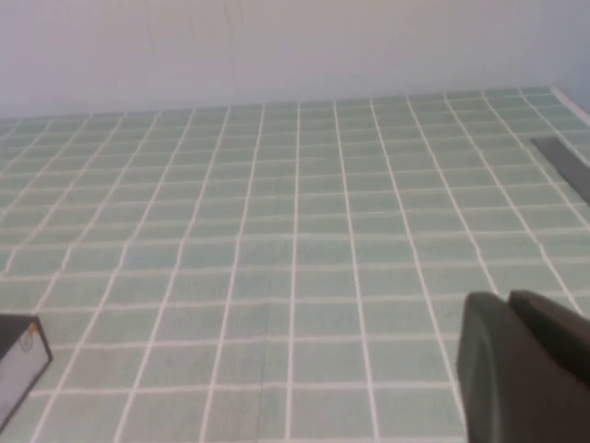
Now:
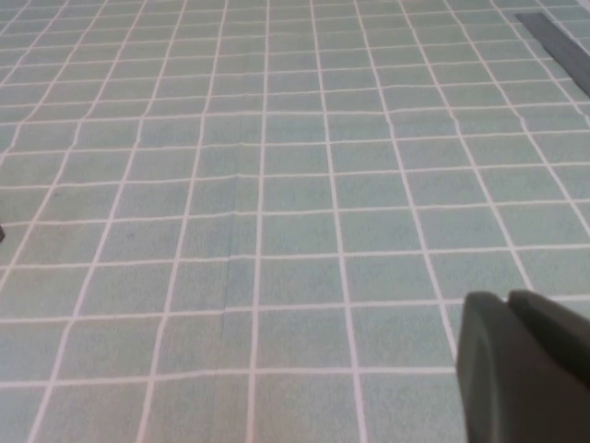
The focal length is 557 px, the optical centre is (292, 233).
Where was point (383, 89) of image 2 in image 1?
[407, 212]
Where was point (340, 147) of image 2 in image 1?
[367, 271]
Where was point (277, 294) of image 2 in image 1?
[307, 425]
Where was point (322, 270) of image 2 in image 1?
[351, 400]
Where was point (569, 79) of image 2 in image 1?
[584, 204]
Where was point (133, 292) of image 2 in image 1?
[170, 419]
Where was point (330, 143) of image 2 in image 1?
[357, 268]
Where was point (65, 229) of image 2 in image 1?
[109, 353]
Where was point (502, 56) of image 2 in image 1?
[519, 181]
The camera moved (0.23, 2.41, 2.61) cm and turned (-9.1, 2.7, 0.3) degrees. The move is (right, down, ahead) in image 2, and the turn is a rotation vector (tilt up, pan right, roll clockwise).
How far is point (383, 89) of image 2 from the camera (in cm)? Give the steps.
Match in image 1: (407, 212)
Lens distortion: small
Without the rotation = (407, 212) rotated by (9.1, -2.7, -0.3) degrees = (381, 122)
Shift in y = 122 - 89 = 33 px
Pixels from centre = 122 - 233 = -111 px
Depth = (focal length * move down - pixels from centre * move ahead) / shift = (557 * 2.41 - (-111) * 2.61) / 33 = (1342.37 - (-289.71)) / 33 = 1632.08 / 33 = 49.5 cm
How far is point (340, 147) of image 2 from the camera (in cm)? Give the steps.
Match in image 1: (367, 271)
Lens distortion: small
Without the rotation = (367, 271) rotated by (9.1, -2.7, -0.3) degrees = (340, 182)
Shift in y = 182 - 147 = 35 px
Pixels from centre = 182 - 233 = -51 px
Depth = (focal length * move down - pixels from centre * move ahead) / shift = (557 * 2.41 - (-51) * 2.61) / 35 = (1342.37 - (-133.11)) / 35 = 1475.48 / 35 = 42.2 cm
